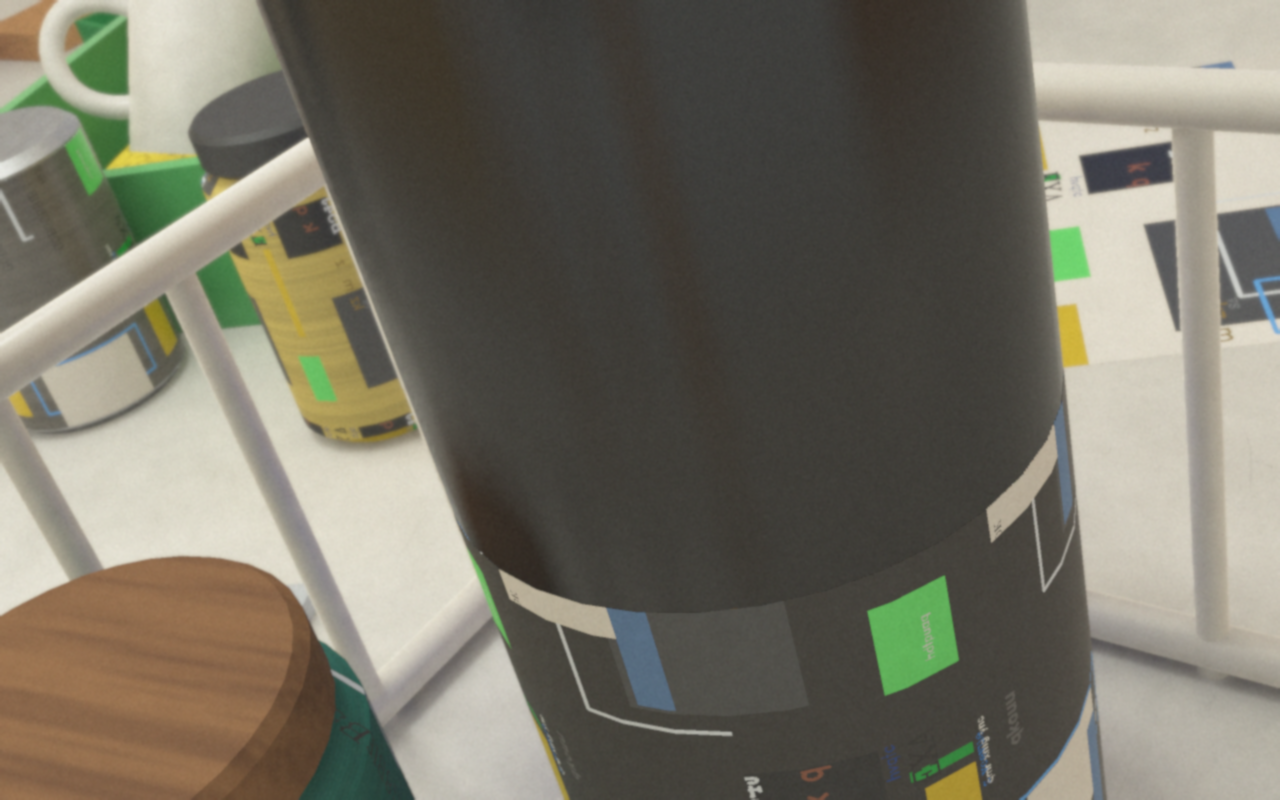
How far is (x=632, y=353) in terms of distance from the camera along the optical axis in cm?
15.8

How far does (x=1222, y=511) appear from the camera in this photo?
12.79 inches

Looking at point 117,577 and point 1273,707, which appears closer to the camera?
point 117,577

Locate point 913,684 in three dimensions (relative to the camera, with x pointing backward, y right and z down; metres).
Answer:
(-0.187, 0.034, 0.036)

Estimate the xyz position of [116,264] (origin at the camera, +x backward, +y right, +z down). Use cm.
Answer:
(-31.8, -11.1, -2.9)

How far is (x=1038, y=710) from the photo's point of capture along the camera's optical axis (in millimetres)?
204

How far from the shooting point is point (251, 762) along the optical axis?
0.671 ft

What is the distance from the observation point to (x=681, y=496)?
168 mm

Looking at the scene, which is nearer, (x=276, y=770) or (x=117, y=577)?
(x=276, y=770)

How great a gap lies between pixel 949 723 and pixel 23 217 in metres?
0.449

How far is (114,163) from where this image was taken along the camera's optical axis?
73.9 cm

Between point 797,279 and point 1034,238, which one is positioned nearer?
point 797,279

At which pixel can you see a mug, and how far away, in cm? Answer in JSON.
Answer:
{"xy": [164, 62], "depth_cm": 62.2}

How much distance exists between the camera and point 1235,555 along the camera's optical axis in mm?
383

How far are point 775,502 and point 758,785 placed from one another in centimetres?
4.6

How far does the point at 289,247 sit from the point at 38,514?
0.184 metres

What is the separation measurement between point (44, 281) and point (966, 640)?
1.492ft

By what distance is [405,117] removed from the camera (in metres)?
0.151
